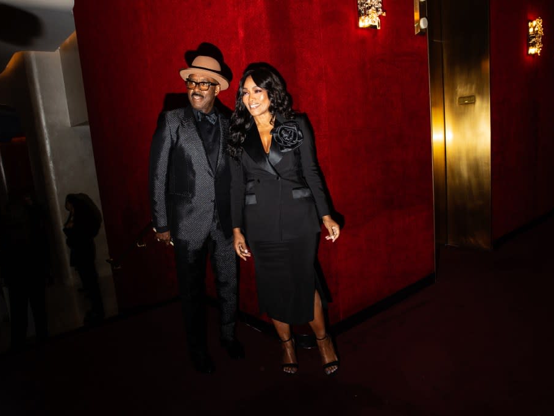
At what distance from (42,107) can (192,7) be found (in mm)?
5223

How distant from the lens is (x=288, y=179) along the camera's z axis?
6.91 ft

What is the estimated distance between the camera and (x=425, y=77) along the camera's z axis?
10.4 feet

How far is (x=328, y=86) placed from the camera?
8.08 feet

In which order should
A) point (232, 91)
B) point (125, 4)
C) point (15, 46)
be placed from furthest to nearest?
1. point (15, 46)
2. point (125, 4)
3. point (232, 91)

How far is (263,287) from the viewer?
7.28 feet

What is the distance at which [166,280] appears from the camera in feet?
13.4

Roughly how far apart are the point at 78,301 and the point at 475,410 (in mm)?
6491

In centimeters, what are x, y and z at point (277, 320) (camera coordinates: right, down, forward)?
(0, 62, 226)

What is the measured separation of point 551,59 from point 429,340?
13.7ft

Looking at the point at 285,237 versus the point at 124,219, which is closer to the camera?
the point at 285,237

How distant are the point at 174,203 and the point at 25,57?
20.5ft

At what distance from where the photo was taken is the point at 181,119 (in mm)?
2227

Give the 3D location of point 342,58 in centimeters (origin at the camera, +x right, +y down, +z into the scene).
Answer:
(40, -91, 253)

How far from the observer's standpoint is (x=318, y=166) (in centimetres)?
215

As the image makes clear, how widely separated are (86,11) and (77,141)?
3.25 m

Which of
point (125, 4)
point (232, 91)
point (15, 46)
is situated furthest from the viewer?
point (15, 46)

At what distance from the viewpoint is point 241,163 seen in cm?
216

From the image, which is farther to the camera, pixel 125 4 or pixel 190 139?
pixel 125 4

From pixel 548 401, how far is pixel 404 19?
2.47 m

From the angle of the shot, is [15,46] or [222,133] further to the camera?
[15,46]

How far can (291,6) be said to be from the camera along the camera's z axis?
7.69 ft

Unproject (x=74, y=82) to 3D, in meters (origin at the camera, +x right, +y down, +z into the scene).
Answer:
(-3.34, -2.08, 6.74)
